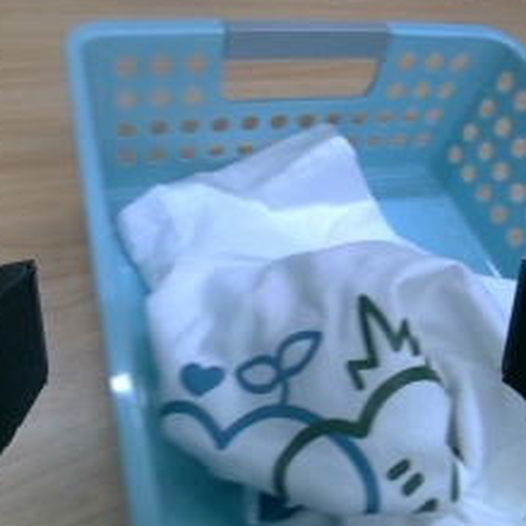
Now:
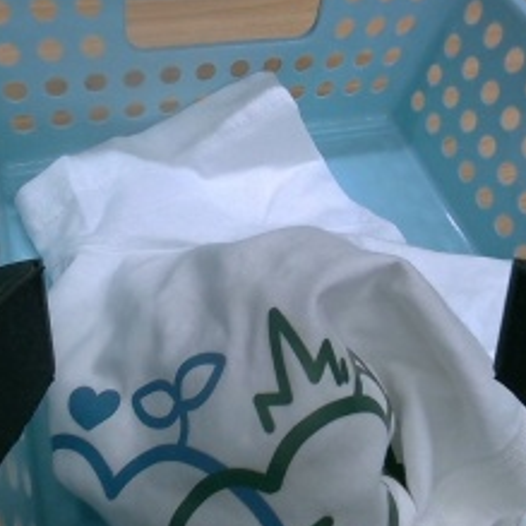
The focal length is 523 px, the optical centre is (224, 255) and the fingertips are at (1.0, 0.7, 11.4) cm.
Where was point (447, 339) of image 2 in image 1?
[497, 334]
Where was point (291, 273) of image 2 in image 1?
[374, 270]
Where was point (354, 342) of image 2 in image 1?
[419, 331]
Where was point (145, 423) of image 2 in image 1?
[249, 390]
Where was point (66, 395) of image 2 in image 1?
[176, 370]
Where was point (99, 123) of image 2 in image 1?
[186, 160]
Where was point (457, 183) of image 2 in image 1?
[490, 224]
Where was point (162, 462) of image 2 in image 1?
[265, 419]
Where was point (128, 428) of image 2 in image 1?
[234, 394]
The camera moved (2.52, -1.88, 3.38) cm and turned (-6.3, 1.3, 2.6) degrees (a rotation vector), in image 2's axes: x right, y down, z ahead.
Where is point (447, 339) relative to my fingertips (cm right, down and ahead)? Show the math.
Same point in image 1: (497, 334)
Lens distortion: small
Without the rotation = (497, 334) rotated by (6.3, -1.3, -2.6) degrees = (482, 263)
Parallax in y = 263 - 339 = -76 px
Pixels from centre = 263 - 255 = 8 px
Depth = (focal length * move down - pixels from centre * move ahead) / parallax = (523 * (-1.88) - 8 * 3.38) / (-76) = (-983.24 - 27.04) / (-76) = -1010.28 / (-76) = 13.3 cm
Right of the camera = (x - centre x) * depth / focal length = (447 - 224) * 13.3 / 523 = 5.7 cm
Down from the camera = (y - centre y) * depth / focal length = (339 - 255) * 13.3 / 523 = 2.1 cm
From the fingertips = (right, down, depth) - fingertips = (5.7, 2.1, 13.3) - (1.0, 0.7, 11.4) = (4.7, 1.4, 1.9) cm
Between the fingers? no
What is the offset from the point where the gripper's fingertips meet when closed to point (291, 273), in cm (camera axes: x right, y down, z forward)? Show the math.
Same point in image 1: (374, 270)
Lens distortion: small
Without the rotation = (374, 270) rotated by (6.3, -1.3, -2.6) degrees = (361, 206)
Parallax in x = 361 - 291 = 70 px
Pixels from centre = 361 - 224 = 137 px
Depth = (focal length * move right - pixels from centre * move ahead) / parallax = (523 * 2.52 - 137 * 3.38) / 70 = (1317.96 - 463.06) / 70 = 854.9 / 70 = 12.2 cm
Right of the camera = (x - centre x) * depth / focal length = (291 - 224) * 12.2 / 523 = 1.6 cm
Down from the camera = (y - centre y) * depth / focal length = (273 - 255) * 12.2 / 523 = 0.4 cm
From the fingertips = (right, down, depth) - fingertips = (1.6, 0.4, 12.2) - (1.0, 0.7, 11.4) = (0.6, -0.3, 0.8) cm
Between the fingers? maybe
